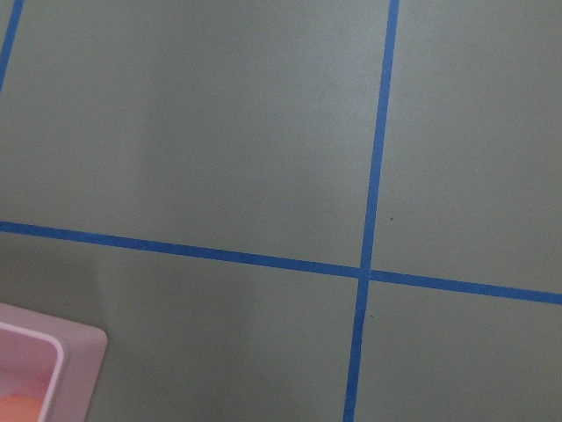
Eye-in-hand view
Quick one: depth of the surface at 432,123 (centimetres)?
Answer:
41.5 cm
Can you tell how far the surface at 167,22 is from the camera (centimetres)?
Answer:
43.0 cm
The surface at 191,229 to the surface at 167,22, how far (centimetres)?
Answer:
22.4 cm
